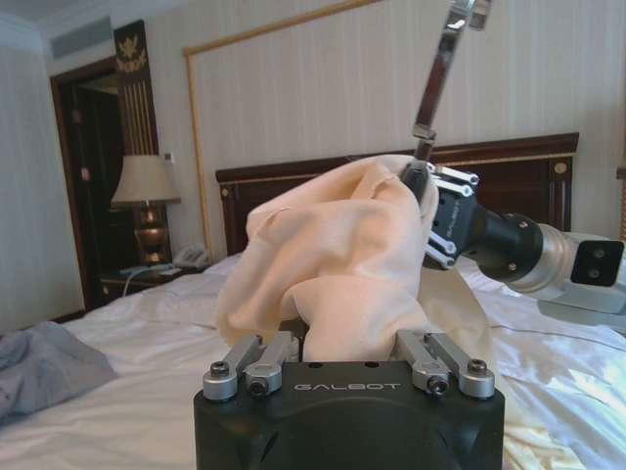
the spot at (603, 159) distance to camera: 1.632 m
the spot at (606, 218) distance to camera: 1.655 m
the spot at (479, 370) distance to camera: 0.130 m
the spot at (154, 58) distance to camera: 2.641 m
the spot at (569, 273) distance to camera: 0.349 m
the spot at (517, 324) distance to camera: 1.019 m
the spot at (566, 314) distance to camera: 0.388 m
